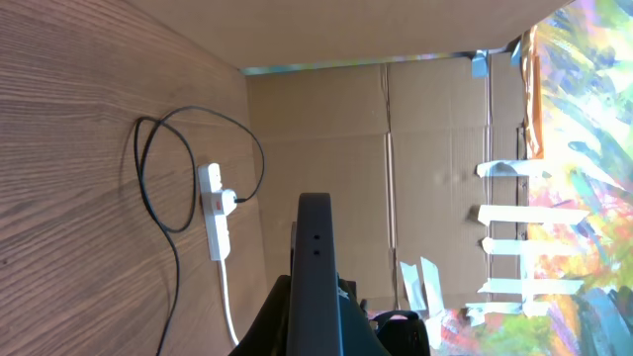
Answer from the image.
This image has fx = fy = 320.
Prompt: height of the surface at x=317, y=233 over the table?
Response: 11.5 in

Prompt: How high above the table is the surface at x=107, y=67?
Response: 0.0 in

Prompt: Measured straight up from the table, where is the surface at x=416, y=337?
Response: 13.9 in

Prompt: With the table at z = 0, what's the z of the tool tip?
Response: 11.4 in

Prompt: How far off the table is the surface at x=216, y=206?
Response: 1.4 in

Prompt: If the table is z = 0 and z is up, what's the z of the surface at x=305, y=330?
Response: 11.5 in

